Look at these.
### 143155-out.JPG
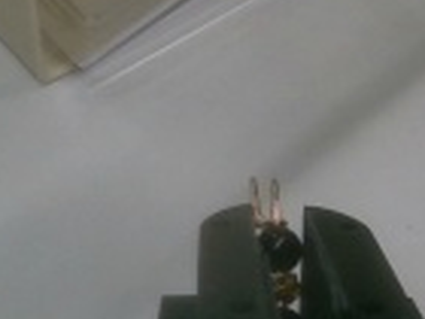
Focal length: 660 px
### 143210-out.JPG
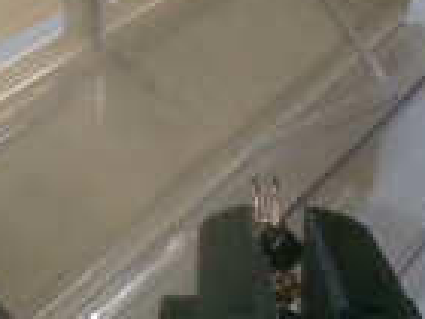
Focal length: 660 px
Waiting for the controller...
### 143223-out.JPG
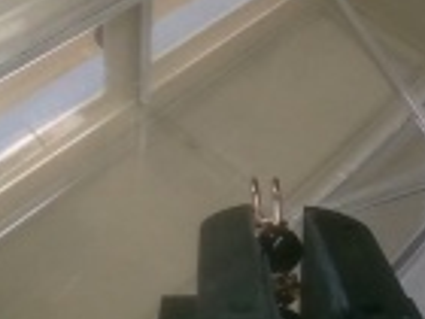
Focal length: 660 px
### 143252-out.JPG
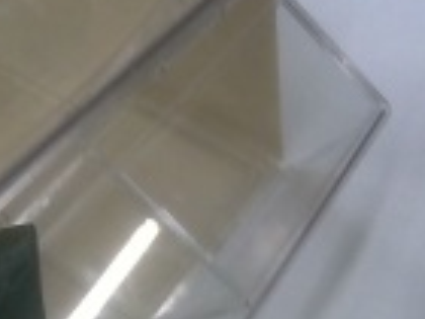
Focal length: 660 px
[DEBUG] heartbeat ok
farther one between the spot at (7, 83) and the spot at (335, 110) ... The spot at (335, 110)
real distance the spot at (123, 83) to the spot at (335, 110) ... 20.2 cm
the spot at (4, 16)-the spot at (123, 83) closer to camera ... The spot at (123, 83)
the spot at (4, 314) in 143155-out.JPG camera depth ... 14.9 cm
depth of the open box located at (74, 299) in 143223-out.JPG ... 22.2 cm
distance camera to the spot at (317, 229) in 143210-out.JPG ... 10.0 cm
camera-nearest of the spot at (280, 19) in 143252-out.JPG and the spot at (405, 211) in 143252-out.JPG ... The spot at (280, 19) in 143252-out.JPG
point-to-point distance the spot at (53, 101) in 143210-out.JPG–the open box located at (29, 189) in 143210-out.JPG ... 4.2 cm
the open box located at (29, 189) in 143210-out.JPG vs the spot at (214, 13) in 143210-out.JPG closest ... The open box located at (29, 189) in 143210-out.JPG
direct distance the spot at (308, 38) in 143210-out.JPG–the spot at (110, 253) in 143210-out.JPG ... 14.7 cm
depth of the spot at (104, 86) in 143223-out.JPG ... 26.7 cm
